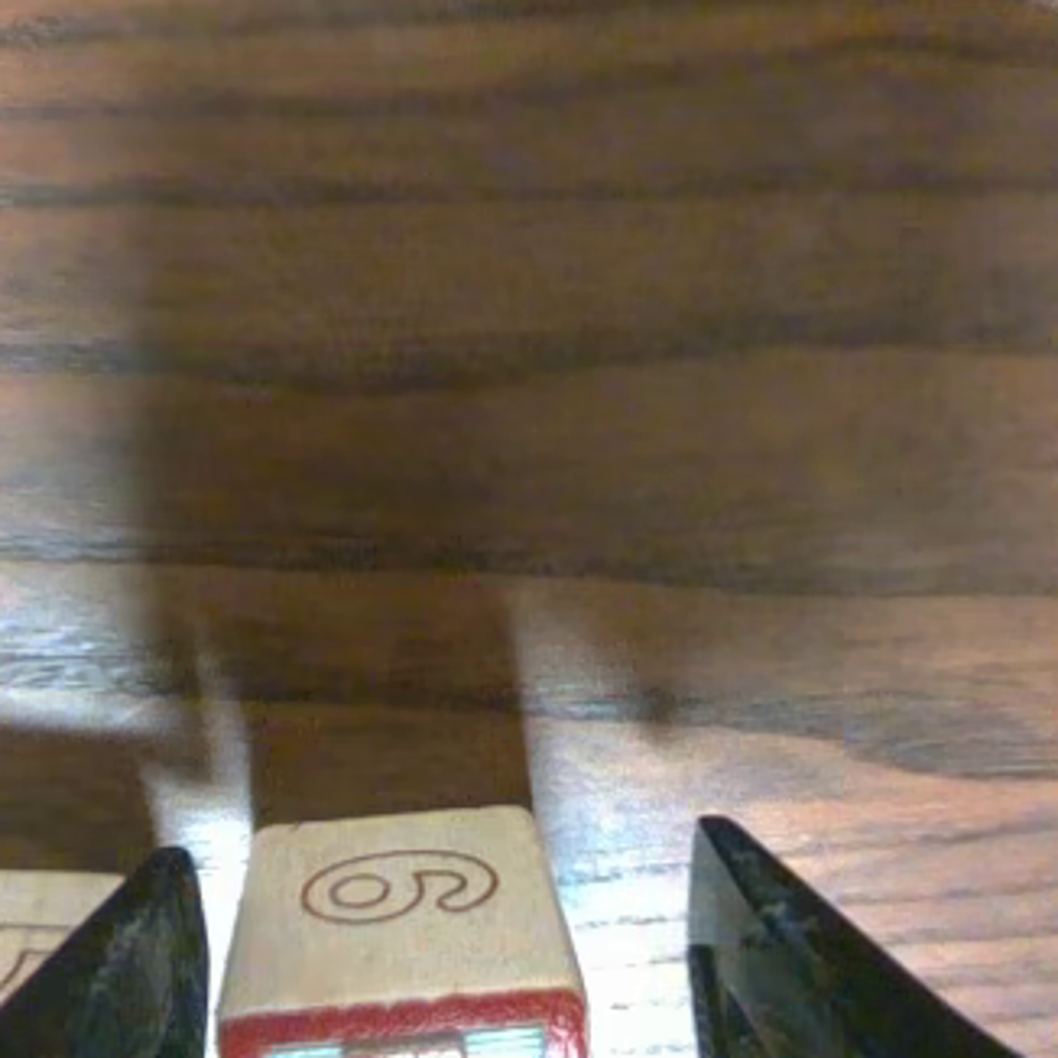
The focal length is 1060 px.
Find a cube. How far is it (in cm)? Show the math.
Pixel: (404, 1001)
Edge pixels: (230, 975), (577, 967)
Size in pixels = √((577 - 230)² + (975 - 967)²) = 347 px
Physical size ≈ 2.8 cm
Depth = focal length · physical size / size in pixels = 1060 · 2.8 / 347 = 8.6 cm
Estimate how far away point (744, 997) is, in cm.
8.0
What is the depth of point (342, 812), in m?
0.111
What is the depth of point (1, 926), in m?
0.100
